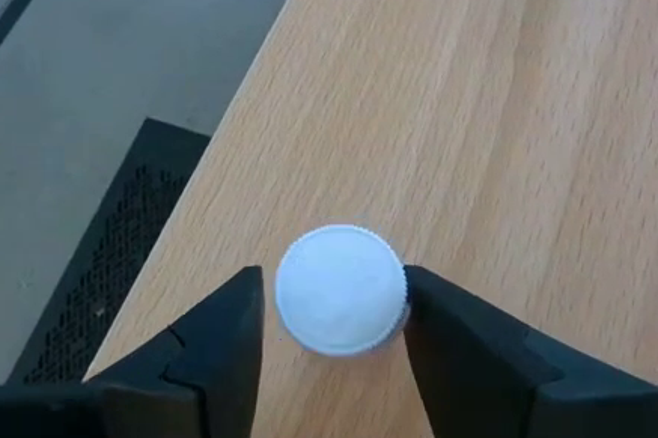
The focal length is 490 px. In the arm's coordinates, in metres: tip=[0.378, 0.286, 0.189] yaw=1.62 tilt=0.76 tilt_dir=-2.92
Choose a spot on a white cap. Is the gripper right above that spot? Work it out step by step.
White cap: at (338, 288)
Going straight down, the gripper lands at: (331, 289)
Gap right in the image ~ 0.002 m
Gap up in the image ~ -0.004 m
Image right, in the arm's axes = (cos(yaw), sin(yaw)) = (cos(1.62), sin(1.62)) = (-0.049, 0.999)
Image up, in the arm's axes = (-sin(yaw), cos(yaw)) = (-0.999, -0.049)
Move = gap right * image right + gap up * image up = 0.002 * (-0.049, 0.999) + (-0.004) * (-0.999, -0.049) = (0.004, 0.002) m
New position = tip + move = (0.378, 0.286) + (0.004, 0.002) = (0.382, 0.288) m
Length of the move = sqrt(0.004**2 + 0.002**2) = 0.004 m
Lined up (within 0.02 m)? 0.004 < 0.02, so yes
